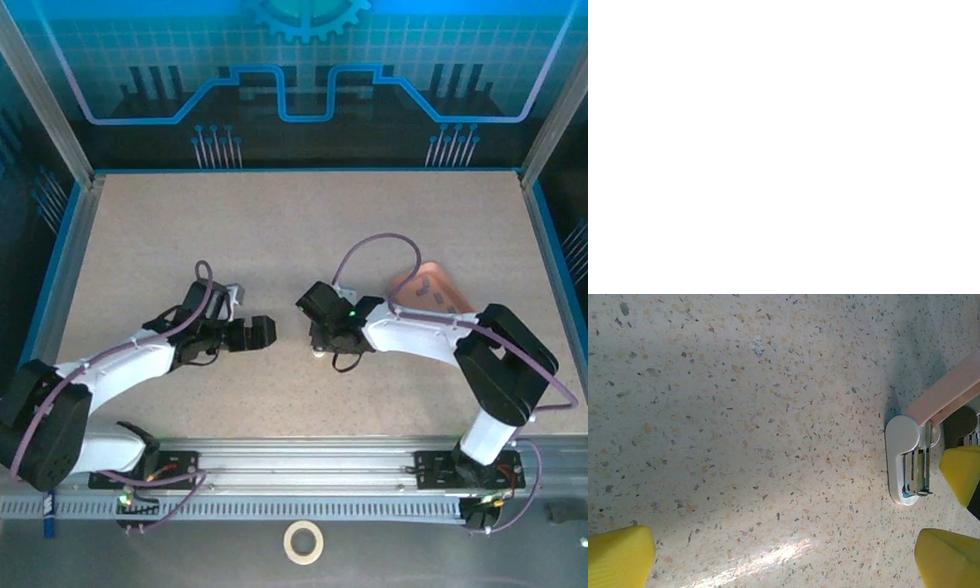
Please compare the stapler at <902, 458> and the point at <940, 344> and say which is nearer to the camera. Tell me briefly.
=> The stapler at <902, 458>, by the look of it.
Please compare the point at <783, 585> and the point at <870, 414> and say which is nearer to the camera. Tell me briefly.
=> The point at <783, 585>, by the look of it.
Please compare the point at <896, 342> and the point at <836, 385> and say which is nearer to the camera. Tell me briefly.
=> The point at <836, 385>, by the look of it.
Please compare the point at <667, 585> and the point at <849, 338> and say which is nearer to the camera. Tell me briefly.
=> The point at <667, 585>, by the look of it.
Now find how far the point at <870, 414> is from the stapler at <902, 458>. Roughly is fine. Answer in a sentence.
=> My estimate is 4 cm.
